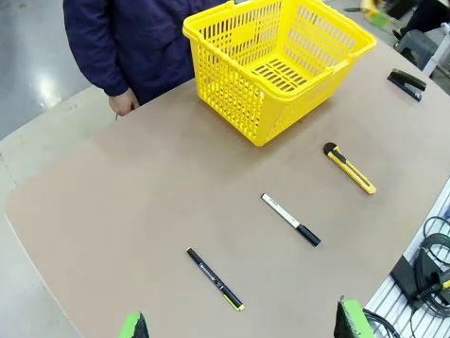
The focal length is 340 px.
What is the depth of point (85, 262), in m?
0.536
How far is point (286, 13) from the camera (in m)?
0.722
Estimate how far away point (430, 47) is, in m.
2.037
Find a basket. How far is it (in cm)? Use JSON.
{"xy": [273, 54], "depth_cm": 81.5}
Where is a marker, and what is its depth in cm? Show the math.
Pixel: (302, 230)
Edge pixels: (263, 194), (318, 243)
Size in the image = √((318 - 263)² + (243 - 194)²) = 74 px
Real size ≈ 13.6 cm
Distance from the camera = focal length × real size / size in the image = 340 × 13.6 / 74 = 62.5 cm
